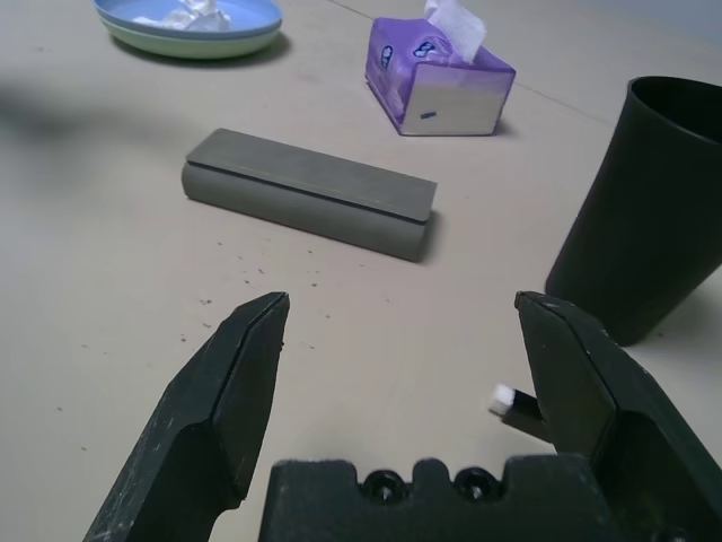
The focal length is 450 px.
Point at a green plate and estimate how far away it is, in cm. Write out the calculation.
Pixel: (169, 44)
Edges: (114, 36), (267, 45)
Size in the image = sqrt((267 - 114)^2 + (45 - 36)^2) = 153 px
Real size: about 14.5 cm
Depth = focal length * real size / size in the image = 450 * 14.5 / 153 = 42.6 cm
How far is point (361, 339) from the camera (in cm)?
21.5
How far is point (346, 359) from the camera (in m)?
0.206
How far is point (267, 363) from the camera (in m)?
0.106
